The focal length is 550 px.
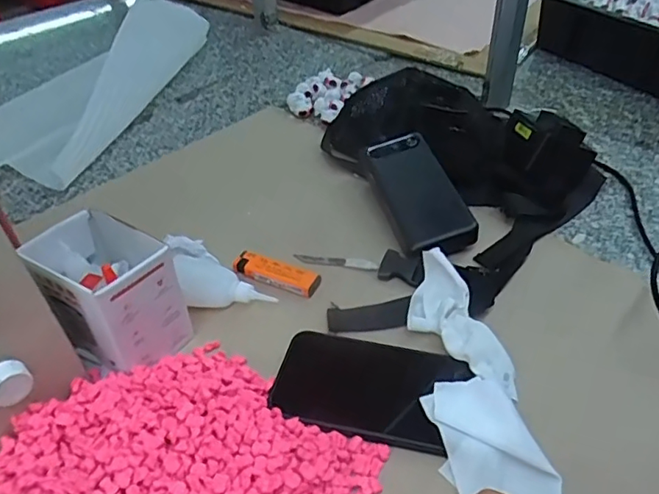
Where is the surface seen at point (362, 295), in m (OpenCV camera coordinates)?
(0.030, 0.043, 0.487)

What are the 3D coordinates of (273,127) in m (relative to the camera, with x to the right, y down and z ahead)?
(-0.070, -0.153, 0.716)

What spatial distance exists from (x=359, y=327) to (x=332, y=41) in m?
0.63

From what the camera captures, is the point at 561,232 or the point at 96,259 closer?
the point at 96,259

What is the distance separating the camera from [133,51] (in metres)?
0.82

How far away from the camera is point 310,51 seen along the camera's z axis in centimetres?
90.7

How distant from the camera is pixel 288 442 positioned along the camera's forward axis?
1.176ft

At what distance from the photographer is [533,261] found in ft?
1.68

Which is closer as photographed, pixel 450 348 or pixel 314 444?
pixel 314 444

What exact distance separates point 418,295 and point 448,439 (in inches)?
5.05

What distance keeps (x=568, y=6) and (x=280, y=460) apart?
81.6 centimetres

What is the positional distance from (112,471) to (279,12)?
0.88 m

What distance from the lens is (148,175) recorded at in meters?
0.62

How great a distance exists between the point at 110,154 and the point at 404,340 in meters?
0.44

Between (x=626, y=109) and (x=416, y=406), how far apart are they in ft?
1.93

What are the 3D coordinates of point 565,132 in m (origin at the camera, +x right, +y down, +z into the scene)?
(0.243, -0.118, 0.550)

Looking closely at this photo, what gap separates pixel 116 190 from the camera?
0.61 metres

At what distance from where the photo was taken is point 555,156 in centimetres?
55.6

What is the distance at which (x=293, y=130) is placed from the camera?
0.71 metres

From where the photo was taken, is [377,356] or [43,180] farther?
[43,180]

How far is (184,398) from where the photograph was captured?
0.38m

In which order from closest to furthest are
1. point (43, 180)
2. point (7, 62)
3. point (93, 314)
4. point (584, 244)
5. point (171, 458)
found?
point (171, 458), point (93, 314), point (584, 244), point (43, 180), point (7, 62)

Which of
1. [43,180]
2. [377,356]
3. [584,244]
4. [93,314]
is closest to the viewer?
[93,314]
